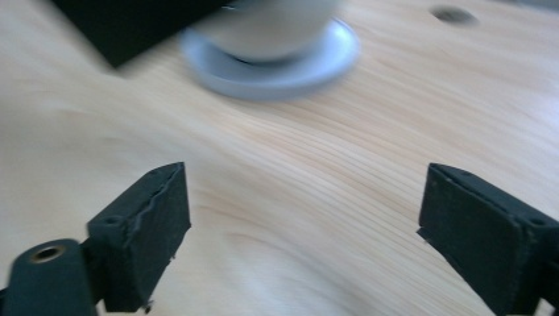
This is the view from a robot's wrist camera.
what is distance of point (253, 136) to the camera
20.8 centimeters
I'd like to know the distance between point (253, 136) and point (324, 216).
7.9 centimeters
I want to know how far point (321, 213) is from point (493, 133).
15.3 centimeters
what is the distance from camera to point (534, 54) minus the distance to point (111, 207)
21.9 centimeters
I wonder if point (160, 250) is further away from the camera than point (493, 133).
No
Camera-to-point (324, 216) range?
16.6 centimeters
